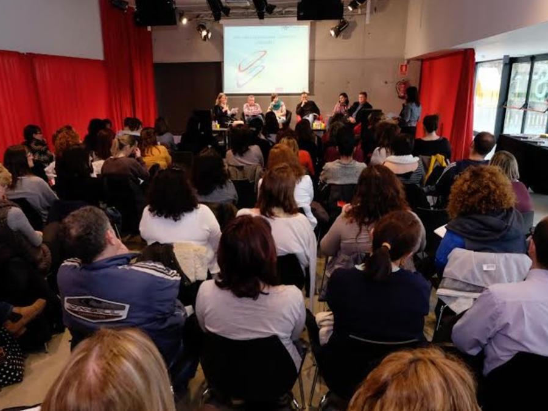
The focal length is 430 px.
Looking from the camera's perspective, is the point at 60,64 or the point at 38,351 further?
the point at 60,64

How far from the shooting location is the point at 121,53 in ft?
30.7

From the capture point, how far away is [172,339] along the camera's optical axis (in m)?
1.89

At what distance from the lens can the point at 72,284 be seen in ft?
5.52

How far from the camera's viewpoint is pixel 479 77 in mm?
10342

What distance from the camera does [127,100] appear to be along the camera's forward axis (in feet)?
31.7

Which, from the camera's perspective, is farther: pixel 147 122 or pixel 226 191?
pixel 147 122

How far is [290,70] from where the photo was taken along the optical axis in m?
10.6

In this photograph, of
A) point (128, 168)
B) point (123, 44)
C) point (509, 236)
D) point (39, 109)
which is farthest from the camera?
point (123, 44)

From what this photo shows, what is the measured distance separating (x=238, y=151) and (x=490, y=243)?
110 inches

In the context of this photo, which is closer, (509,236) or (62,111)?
(509,236)

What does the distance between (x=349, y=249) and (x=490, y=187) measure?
826 millimetres

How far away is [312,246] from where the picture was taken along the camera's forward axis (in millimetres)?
2673

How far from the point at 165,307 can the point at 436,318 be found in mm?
2030

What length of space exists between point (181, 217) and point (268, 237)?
96cm

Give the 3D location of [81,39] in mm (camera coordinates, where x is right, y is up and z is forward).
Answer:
(-3616, 3114, 7854)

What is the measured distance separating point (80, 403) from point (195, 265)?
1608 millimetres

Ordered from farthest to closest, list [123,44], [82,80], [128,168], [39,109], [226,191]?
[123,44] > [82,80] > [39,109] > [128,168] > [226,191]

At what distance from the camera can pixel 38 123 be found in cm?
655

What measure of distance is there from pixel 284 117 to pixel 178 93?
3.25 metres

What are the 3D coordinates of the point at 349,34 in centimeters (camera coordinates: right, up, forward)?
(182, 418, 1060)

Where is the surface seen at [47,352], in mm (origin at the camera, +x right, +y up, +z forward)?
(-1491, -971, 2739)

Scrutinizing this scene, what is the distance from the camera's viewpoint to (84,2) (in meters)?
7.94
